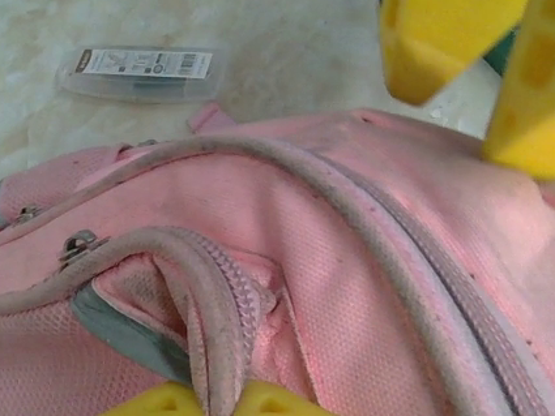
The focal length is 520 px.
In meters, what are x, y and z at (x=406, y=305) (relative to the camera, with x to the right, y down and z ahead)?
(0.022, 0.017, 0.090)

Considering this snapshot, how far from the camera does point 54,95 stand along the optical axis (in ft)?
1.337

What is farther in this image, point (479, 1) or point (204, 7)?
point (204, 7)

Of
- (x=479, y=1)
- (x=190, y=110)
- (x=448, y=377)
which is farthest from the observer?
(x=190, y=110)

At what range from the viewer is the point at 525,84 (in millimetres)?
112

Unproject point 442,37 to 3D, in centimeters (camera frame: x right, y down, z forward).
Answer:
(5.4, -5.7, 17.9)

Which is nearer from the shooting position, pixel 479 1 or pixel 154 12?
pixel 479 1

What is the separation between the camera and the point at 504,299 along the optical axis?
0.099 m

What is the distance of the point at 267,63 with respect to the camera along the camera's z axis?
39.1 cm

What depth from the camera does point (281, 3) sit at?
416mm

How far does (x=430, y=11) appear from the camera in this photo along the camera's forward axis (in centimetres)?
17.4

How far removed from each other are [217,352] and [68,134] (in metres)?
0.353

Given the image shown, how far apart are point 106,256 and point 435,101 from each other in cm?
30.4

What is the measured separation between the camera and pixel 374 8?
40.0 centimetres

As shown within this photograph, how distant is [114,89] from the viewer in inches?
15.29

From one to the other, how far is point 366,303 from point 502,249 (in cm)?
3.3

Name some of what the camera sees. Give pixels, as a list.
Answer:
- small clear labelled case (142, 74)

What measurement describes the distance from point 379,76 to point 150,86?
166 mm
